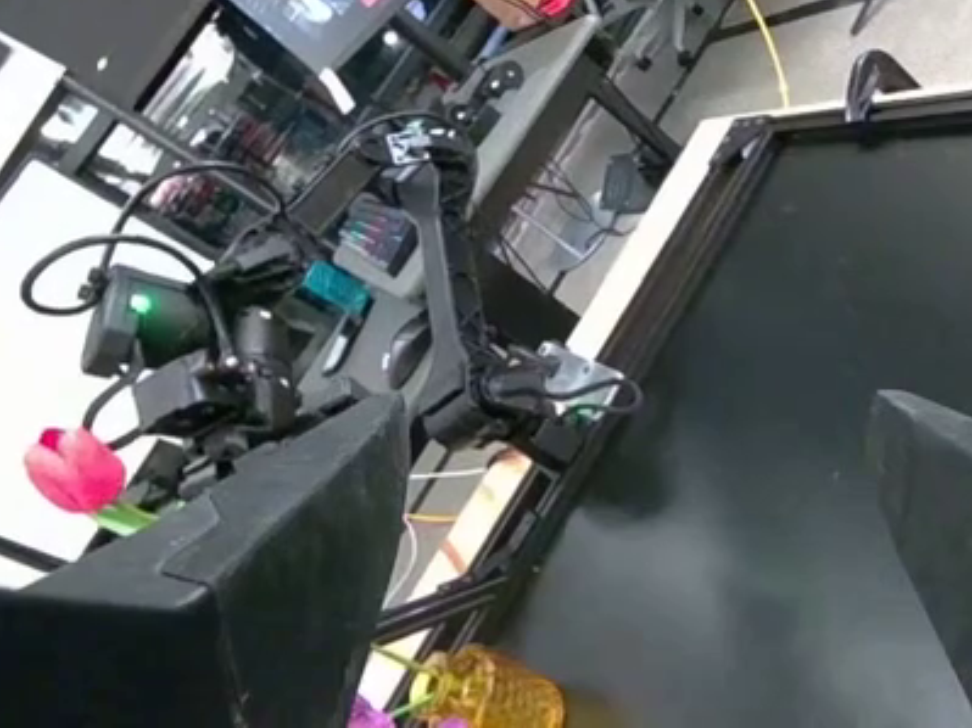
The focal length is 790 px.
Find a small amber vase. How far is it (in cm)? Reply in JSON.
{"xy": [486, 692], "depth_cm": 56.0}
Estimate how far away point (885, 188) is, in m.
0.64
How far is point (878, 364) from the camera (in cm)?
54.0
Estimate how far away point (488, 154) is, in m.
1.09
